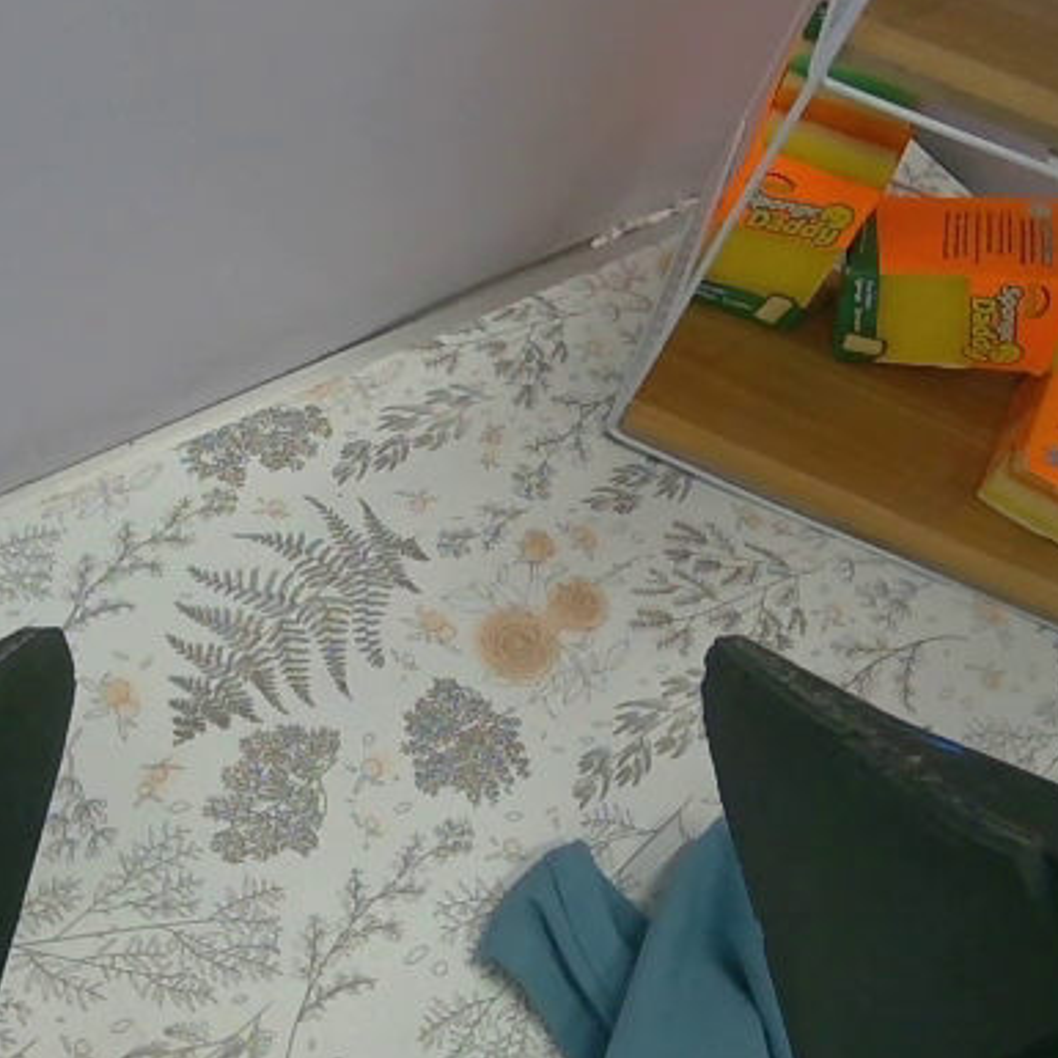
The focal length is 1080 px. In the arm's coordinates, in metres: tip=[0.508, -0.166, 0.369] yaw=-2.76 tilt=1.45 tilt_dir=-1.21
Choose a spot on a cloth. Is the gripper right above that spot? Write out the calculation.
Cloth: at (663, 1012)
Where the gripper would land: (265, 1001)
Gap right in the image: about 0.143 m
Gap up in the image: about -0.003 m
Image right, in the arm's axes = (cos(yaw), sin(yaw)) = (cos(-2.76), sin(-2.76)) = (-0.928, -0.372)
Image up, in the arm's axes = (-sin(yaw), cos(yaw)) = (0.372, -0.928)
Move = gap right * image right + gap up * image up = 0.143 * (-0.928, -0.372) + (-0.003) * (0.372, -0.928) = (-0.134, -0.050) m
New position = tip + move = (0.508, -0.166) + (-0.134, -0.050) = (0.374, -0.216) m
Distance to move = sqrt((-0.134)^2 + (-0.050)^2) = 0.143 m
Lined up (within 0.02 m)? 0.143 >= 0.02, so no
